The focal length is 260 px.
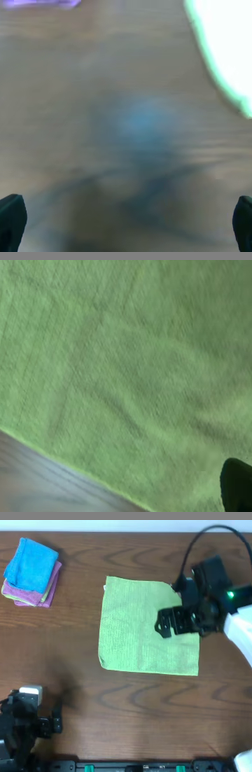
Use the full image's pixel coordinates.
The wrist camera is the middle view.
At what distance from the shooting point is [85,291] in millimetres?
232

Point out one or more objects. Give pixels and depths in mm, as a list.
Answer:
- cloth (143,363): 232 mm

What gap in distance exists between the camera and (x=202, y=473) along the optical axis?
0.774ft

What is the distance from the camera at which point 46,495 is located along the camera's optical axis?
0.889 ft

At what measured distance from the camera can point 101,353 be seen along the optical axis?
0.238m

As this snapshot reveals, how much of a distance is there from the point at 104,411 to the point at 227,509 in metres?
0.161

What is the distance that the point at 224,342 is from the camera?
0.714 feet

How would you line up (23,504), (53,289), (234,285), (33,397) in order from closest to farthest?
1. (234,285)
2. (53,289)
3. (33,397)
4. (23,504)

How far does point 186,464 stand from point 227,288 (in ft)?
0.499

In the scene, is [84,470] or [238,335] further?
[84,470]

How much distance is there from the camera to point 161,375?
231 mm

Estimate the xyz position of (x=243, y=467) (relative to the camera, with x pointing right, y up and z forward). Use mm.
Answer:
(38, -27, 89)

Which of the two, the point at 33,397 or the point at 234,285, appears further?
the point at 33,397

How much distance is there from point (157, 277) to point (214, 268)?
0.146 ft

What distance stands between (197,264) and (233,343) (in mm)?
70

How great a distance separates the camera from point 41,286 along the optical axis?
238mm

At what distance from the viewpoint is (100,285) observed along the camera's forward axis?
22.9cm

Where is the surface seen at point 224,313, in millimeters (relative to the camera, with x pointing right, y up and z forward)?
(77, 58, 214)
